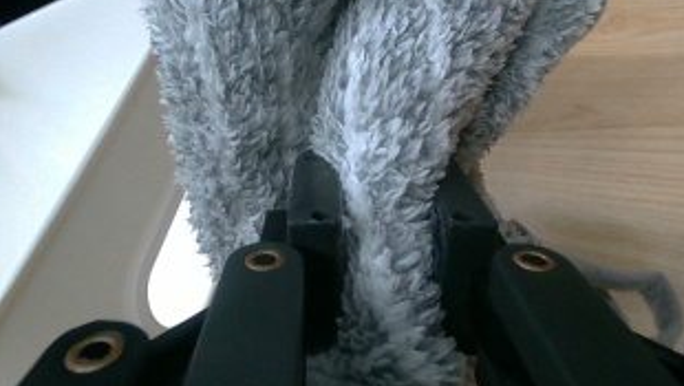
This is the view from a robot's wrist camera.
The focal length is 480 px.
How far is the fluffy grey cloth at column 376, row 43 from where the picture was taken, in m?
0.083m

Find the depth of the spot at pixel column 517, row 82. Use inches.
3.8in

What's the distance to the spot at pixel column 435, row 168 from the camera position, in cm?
8.5cm

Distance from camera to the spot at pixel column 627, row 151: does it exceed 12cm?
yes

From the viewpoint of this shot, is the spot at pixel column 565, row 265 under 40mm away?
no

